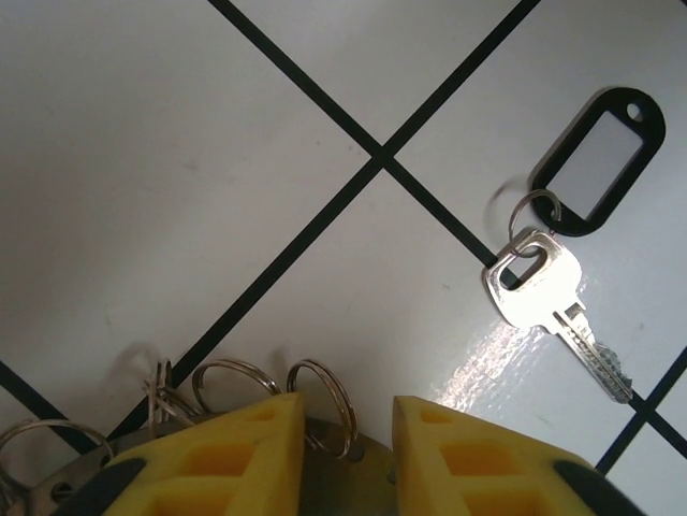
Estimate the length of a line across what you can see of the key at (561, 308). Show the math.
Real size ≈ 4.6 cm
Edges: (505, 252), (621, 368)
Size in pixels = √((621 − 505)² + (368 − 252)²) = 164 px
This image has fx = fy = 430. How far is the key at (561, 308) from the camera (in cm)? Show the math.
Distance from the camera = focal length × real size ÷ size in pixels = 430 × 4.6 ÷ 164 = 12.1 cm
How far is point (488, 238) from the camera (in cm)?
11.2
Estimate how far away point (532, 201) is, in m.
0.114
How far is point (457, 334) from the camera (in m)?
0.110
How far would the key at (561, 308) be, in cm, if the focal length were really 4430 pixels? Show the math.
Distance from the camera = focal length × real size ÷ size in pixels = 4430 × 4.6 ÷ 164 = 124.3 cm
